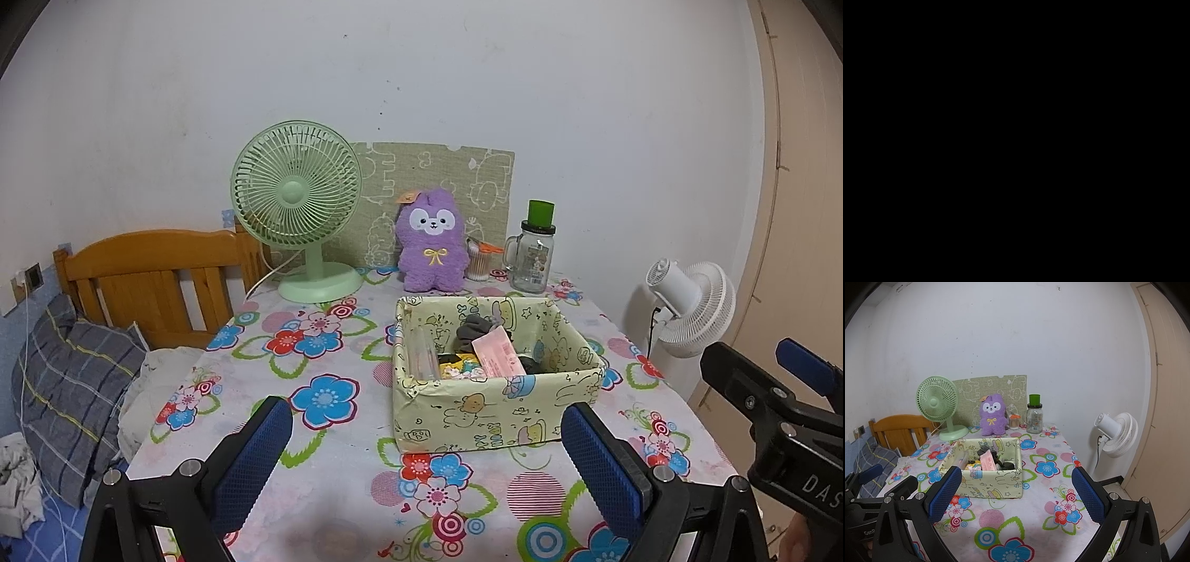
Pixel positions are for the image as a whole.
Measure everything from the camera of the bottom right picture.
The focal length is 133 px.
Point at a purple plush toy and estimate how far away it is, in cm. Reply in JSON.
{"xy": [993, 417], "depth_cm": 63.3}
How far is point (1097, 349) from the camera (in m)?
0.599
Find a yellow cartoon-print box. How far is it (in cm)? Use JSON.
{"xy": [994, 486], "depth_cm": 27.9}
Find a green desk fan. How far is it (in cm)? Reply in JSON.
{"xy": [939, 409], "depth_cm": 50.8}
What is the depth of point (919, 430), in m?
0.743
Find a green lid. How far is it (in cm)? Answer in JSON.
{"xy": [1034, 399], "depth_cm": 59.3}
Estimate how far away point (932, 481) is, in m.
0.346
